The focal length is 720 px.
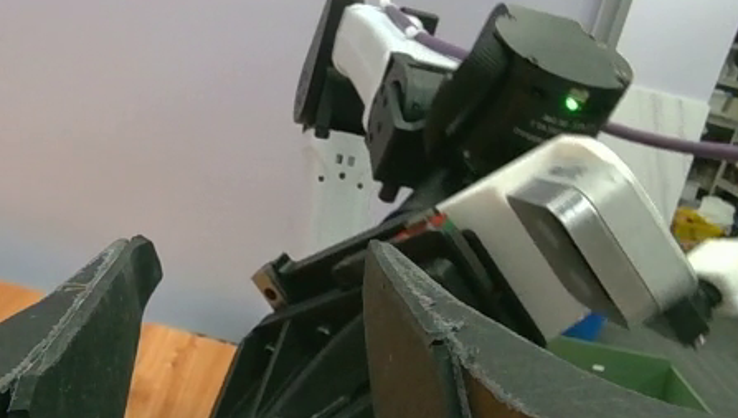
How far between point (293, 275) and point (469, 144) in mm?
91

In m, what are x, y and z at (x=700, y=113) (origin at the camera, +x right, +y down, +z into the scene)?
(1.710, -0.509, 4.004)

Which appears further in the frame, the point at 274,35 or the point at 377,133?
the point at 274,35

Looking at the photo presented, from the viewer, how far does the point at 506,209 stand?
0.747 ft

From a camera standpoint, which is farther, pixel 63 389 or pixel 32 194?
pixel 32 194

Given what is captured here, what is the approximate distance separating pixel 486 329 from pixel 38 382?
0.060m

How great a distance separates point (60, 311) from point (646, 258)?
0.155 metres

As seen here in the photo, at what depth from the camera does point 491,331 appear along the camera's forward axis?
10.4 centimetres

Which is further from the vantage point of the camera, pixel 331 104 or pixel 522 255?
pixel 331 104

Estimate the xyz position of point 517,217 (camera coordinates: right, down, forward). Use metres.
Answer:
(0.044, 0.002, 0.226)

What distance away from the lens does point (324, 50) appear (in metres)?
0.588

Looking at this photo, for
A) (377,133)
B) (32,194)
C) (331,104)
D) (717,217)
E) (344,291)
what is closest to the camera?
(344,291)

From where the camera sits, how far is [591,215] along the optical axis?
7.90 inches

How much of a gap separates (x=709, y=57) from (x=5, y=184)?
382.2 cm

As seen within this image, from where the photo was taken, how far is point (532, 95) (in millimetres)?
275

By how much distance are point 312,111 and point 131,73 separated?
14.46 inches

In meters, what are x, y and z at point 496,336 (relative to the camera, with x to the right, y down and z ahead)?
(0.017, 0.017, 0.102)

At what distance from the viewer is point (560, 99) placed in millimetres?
273

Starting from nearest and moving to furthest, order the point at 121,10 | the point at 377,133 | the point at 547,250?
the point at 547,250 → the point at 377,133 → the point at 121,10

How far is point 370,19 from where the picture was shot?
53.0 cm

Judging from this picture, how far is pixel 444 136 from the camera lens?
1.036ft

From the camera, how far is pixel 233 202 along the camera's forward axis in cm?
91.6

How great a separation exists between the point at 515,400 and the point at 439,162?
0.257 m
